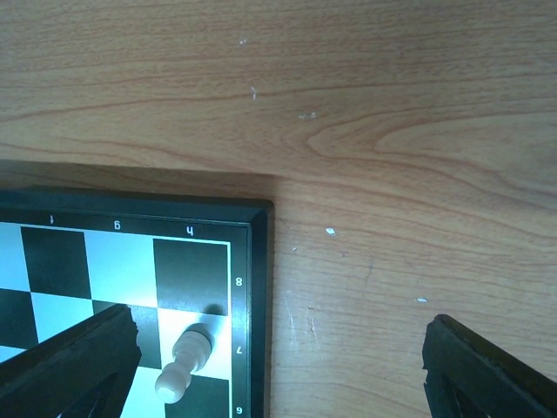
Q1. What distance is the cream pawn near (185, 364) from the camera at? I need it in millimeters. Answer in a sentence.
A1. The camera is separated from the cream pawn near (185, 364) by 133 millimeters.

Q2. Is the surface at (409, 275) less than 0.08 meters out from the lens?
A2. No.

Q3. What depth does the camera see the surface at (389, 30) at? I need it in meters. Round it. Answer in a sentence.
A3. The surface at (389, 30) has a depth from the camera of 0.12 meters.

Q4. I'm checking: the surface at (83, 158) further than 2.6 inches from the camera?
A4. Yes.

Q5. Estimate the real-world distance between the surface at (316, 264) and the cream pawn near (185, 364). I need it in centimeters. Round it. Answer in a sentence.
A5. Measured point to point, the surface at (316, 264) and the cream pawn near (185, 364) are 7 centimeters apart.

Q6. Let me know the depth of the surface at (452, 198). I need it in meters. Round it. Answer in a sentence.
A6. From the lens, the surface at (452, 198) is about 0.13 meters away.

